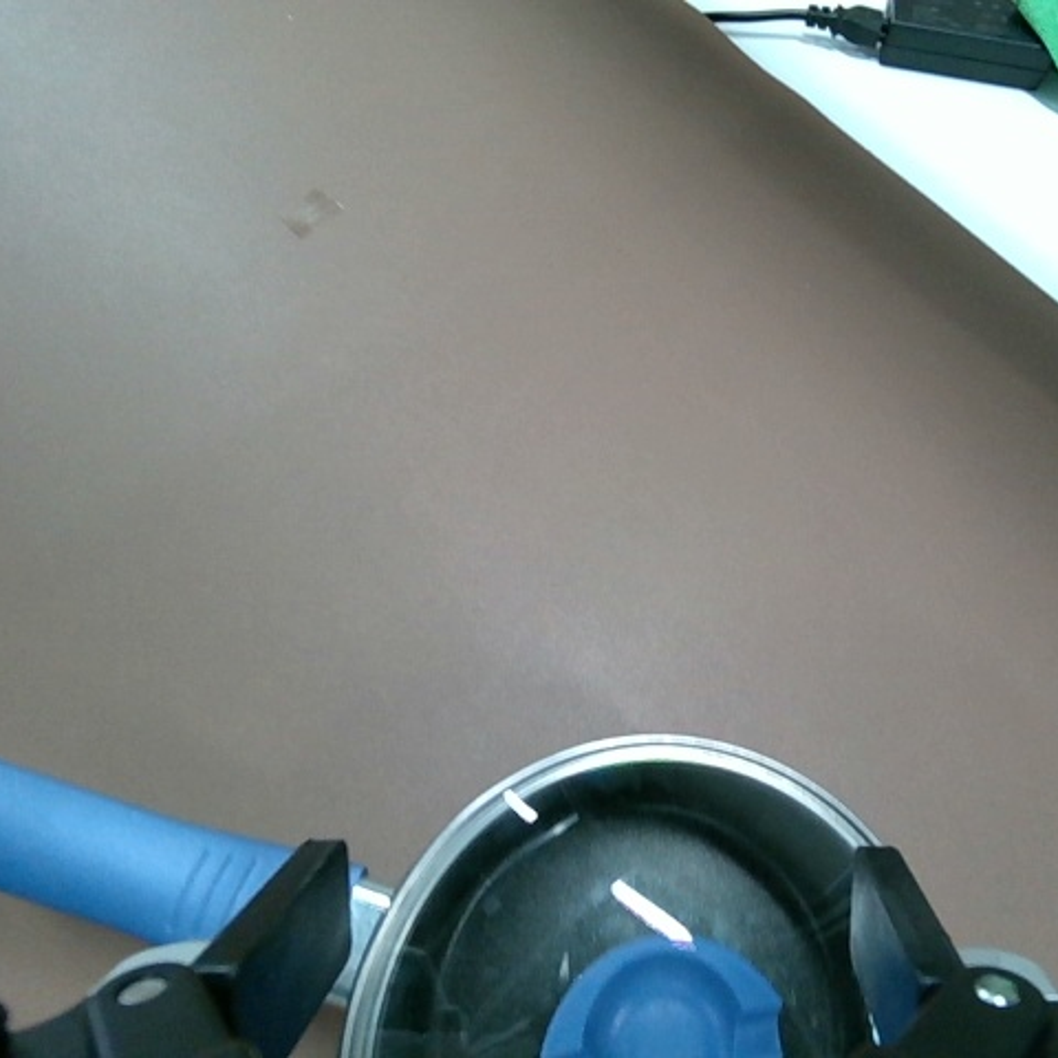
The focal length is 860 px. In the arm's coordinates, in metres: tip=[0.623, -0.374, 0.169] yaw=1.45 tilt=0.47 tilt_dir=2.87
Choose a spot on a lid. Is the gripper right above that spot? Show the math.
Lid: pixel (688, 847)
Going straight down, the gripper lands at: (603, 869)
Offset right in the image ≈ 0.026 m
Offset up in the image ≈ 0.006 m
Image right, in the arm's axes = (cos(yaw), sin(yaw)) = (cos(1.45), sin(1.45)) = (0.121, 0.993)
Image up, in the arm's axes = (-sin(yaw), cos(yaw)) = (-0.993, 0.121)
Move = offset right * image right + offset up * image up = 0.026 * (0.121, 0.993) + 0.006 * (-0.993, 0.121) = (-0.003, 0.027) m
Goal = tip + move = (0.623, -0.374) + (-0.003, 0.027) = (0.620, -0.347) m
Distance to move = sqrt((-0.003)^2 + 0.027^2) = 0.027 m
Lined up (within 0.02 m)? 0.027 >= 0.02, so no
